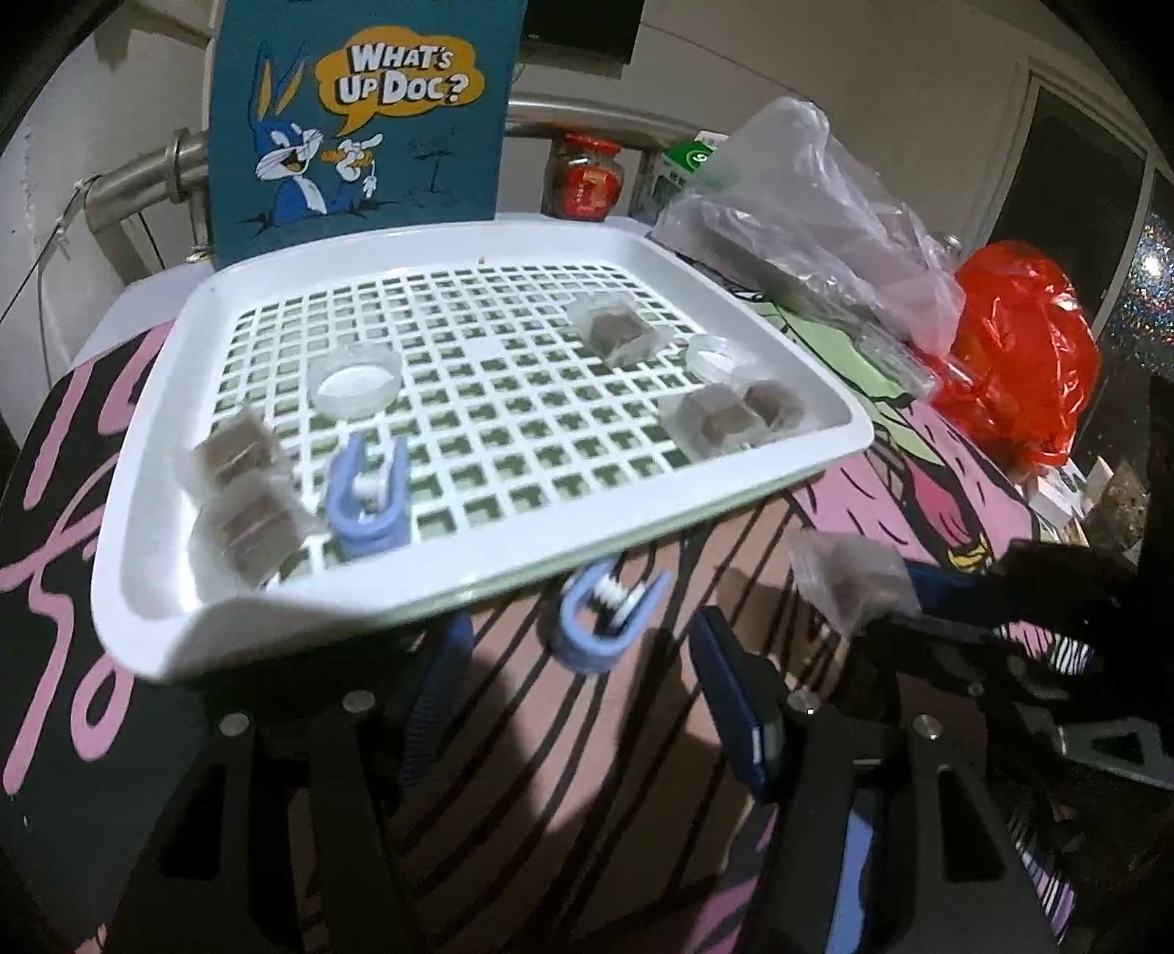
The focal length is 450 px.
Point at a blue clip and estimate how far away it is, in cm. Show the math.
Location: (585, 650)
Edges: (565, 588), (641, 634)
Size in the image = sqrt((641 - 565)**2 + (634 - 588)**2) = 89 px
Real size ~ 2.4 cm
Depth = focal length * real size / size in the image = 450 * 2.4 / 89 = 12.1 cm
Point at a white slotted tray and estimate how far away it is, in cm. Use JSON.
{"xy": [544, 461], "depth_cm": 16.1}
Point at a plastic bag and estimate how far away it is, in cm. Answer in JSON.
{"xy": [780, 207], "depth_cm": 32.7}
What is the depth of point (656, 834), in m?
0.096
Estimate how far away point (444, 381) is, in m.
0.183
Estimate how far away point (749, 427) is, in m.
0.170
